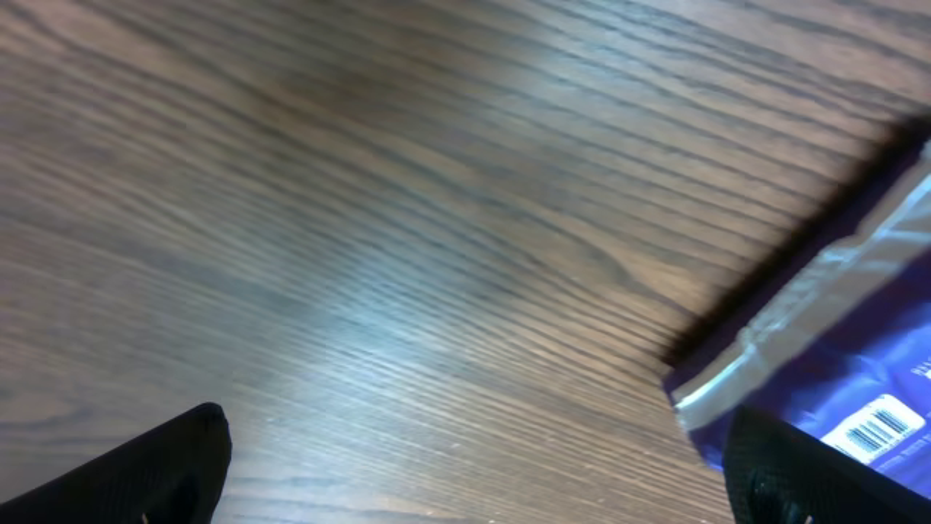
From the camera's view, to which side is the gripper displaced from the barcode at <874, 430>, right or left? -> left
If the purple packet at <816, 357> were pushed directly away from the centre of the photo, which way would it move in the image, left or right? -> right
